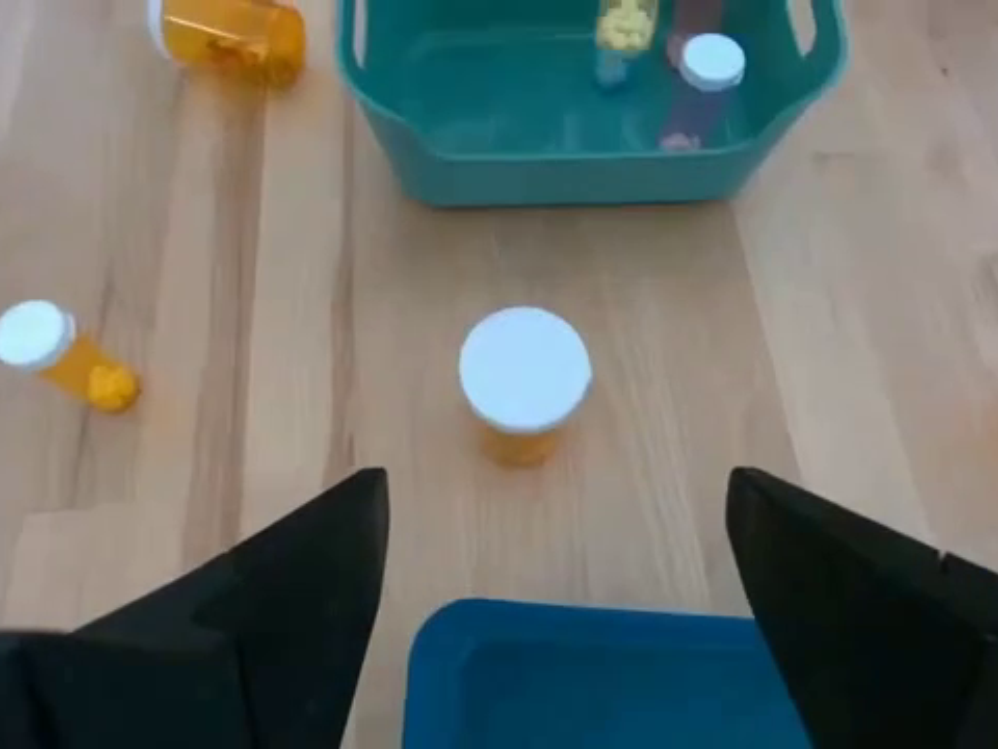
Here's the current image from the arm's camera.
Relative to my fingers, the blue bin at (x=591, y=664) is on my right.
Along where the gripper points, the separation between its tips and the blue bin at (x=591, y=664) is 10 centimetres.
In this camera frame, the fingers aim at the blue bin at (x=591, y=664) once they move down.
